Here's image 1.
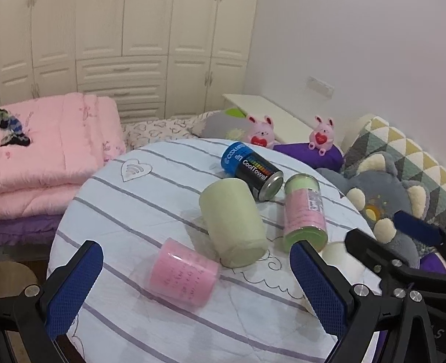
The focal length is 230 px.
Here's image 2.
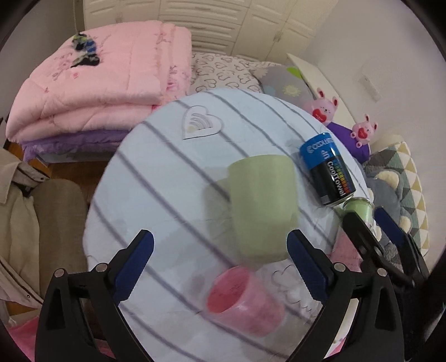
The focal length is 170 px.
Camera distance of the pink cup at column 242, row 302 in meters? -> 0.120 metres
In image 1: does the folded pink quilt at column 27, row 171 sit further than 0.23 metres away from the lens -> yep
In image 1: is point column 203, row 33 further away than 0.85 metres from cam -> yep
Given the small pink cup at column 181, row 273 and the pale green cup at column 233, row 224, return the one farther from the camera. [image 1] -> the pale green cup
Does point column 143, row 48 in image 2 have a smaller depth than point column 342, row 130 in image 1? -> yep
